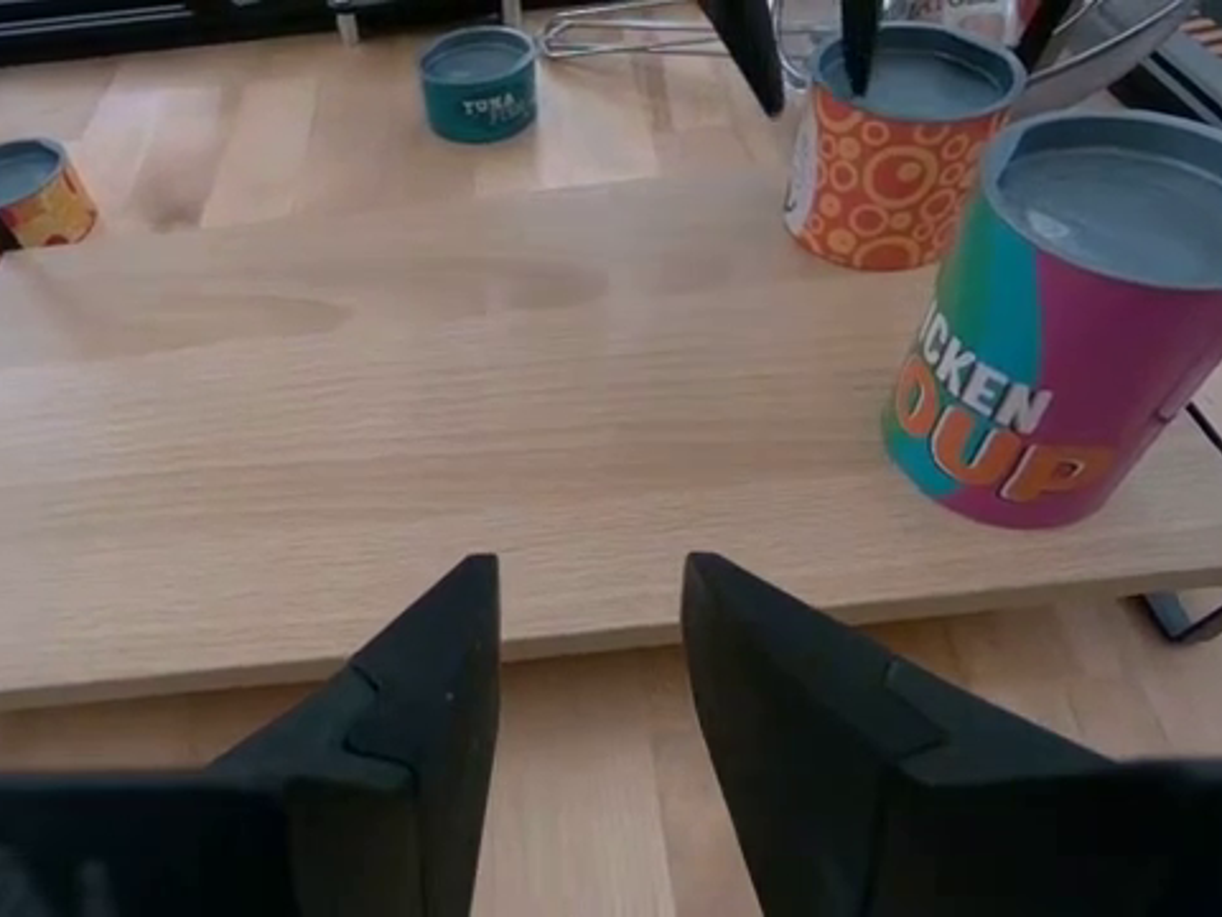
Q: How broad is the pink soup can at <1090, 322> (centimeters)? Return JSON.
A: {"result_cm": 6.8}
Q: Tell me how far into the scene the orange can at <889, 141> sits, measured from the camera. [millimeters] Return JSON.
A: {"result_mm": 259}
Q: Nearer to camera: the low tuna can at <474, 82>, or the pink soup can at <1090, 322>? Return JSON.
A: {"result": "pink soup can"}
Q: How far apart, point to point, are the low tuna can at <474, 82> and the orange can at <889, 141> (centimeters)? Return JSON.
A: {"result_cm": 23.8}
